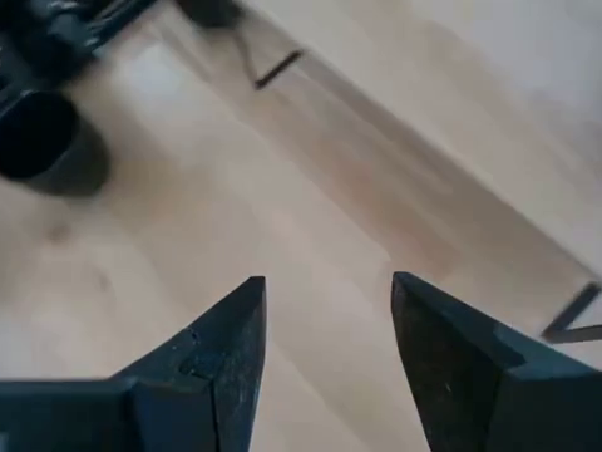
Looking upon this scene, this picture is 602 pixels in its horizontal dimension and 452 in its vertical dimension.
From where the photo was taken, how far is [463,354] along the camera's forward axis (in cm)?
7.2

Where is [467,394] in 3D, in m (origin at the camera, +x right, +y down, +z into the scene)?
(0.029, 0.029, 0.071)

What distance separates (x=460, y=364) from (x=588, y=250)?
0.215 m

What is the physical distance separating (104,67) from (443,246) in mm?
488

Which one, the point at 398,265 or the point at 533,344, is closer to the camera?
the point at 533,344

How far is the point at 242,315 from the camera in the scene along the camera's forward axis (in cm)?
7.9

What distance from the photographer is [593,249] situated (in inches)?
9.31

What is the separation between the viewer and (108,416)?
34mm

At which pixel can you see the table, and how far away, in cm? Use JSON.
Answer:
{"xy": [205, 201], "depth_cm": 45.2}

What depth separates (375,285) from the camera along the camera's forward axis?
1.295 ft

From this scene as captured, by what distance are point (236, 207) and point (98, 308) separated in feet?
0.598

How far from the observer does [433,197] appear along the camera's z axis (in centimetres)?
41.5

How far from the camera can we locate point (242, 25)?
52.7cm

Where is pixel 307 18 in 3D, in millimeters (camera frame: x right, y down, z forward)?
(5, -165, 323)

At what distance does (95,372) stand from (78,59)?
404 mm

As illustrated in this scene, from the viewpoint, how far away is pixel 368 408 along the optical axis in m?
0.361

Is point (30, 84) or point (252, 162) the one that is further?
point (30, 84)

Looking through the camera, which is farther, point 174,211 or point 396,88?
point 174,211
